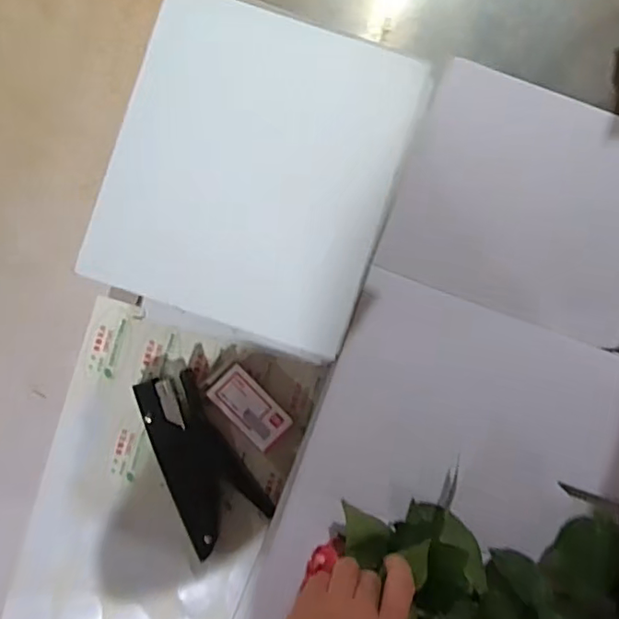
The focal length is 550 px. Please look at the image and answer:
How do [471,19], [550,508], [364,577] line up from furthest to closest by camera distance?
[471,19]
[550,508]
[364,577]

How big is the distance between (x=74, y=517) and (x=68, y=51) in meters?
0.41

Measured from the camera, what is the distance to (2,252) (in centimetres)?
50.7

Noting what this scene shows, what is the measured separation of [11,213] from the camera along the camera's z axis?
20.04 inches

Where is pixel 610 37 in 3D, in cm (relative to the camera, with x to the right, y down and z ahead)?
(26.5, -24.0, 48.8)

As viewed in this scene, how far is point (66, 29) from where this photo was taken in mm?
504

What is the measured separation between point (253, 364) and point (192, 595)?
20.7 centimetres

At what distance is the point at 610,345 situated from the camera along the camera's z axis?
0.46 metres

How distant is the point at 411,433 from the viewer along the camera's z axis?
0.45 meters

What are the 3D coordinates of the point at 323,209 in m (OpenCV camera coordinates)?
(0.008, -0.058, 0.322)

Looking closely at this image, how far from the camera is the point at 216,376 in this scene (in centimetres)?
47.1

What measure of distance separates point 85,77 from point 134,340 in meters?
0.25

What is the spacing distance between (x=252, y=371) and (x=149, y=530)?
0.16 m

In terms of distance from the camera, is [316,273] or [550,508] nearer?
[316,273]

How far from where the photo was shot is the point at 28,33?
0.50 metres

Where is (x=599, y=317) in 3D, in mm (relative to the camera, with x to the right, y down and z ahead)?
(239, 6, 457)

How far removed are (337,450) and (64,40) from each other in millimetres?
439

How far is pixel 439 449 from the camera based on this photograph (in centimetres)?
45.0

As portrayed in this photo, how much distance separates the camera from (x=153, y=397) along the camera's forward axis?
1.506 feet

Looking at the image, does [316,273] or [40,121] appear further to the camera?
[40,121]

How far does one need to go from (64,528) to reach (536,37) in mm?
592

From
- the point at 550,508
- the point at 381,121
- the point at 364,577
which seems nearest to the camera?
the point at 381,121

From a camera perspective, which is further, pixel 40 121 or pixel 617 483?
pixel 40 121
